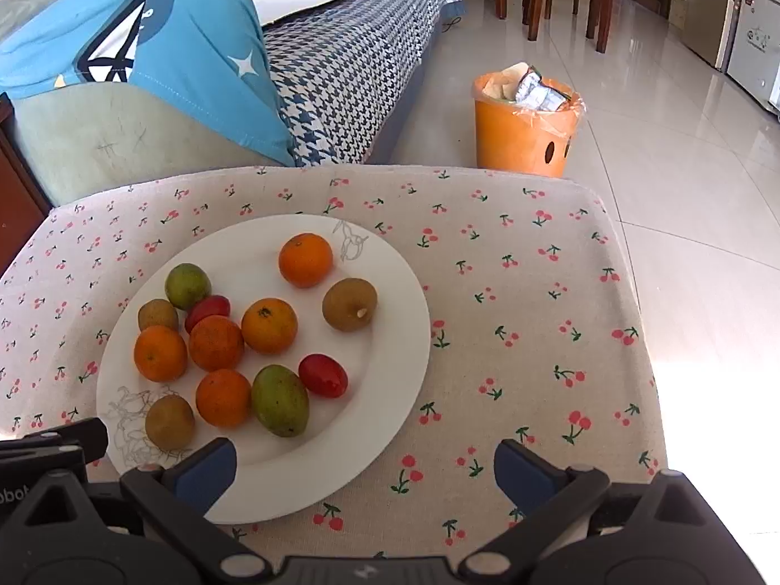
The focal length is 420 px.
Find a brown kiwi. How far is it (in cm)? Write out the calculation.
Pixel: (349, 303)
Edges: (322, 305), (376, 305)
Apparent size = 376 - 322 = 54 px
True size ≈ 2.9 cm
Depth = focal length · true size / apparent size = 420 · 2.9 / 54 = 22.6 cm
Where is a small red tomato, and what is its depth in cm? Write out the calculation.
Pixel: (321, 374)
Edges: (299, 364), (346, 387)
Apparent size = √((346 - 299)² + (387 - 364)²) = 52 px
True size ≈ 2.6 cm
Depth = focal length · true size / apparent size = 420 · 2.6 / 52 = 21.0 cm
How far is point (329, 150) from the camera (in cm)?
41.2
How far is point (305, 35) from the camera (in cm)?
46.3
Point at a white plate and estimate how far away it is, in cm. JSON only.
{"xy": [281, 475], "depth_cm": 18.6}
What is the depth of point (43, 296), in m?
0.301
